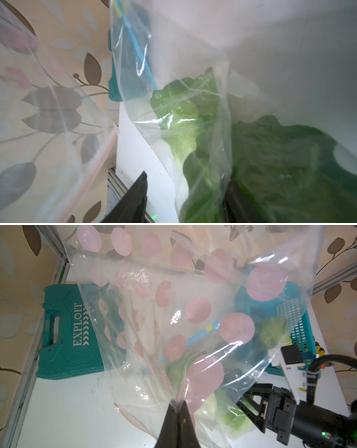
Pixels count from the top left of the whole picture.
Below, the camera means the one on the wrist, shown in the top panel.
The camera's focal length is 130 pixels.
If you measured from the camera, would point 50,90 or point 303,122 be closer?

Point 303,122.

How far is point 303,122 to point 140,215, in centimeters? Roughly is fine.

Around 20 centimeters.

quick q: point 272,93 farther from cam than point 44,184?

No.

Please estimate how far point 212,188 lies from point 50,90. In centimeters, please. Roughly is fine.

Around 57 centimeters.

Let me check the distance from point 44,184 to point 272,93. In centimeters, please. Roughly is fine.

Around 68 centimeters.

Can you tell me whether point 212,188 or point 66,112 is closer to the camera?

Point 212,188.

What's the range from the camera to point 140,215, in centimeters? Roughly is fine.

Around 8 centimeters.

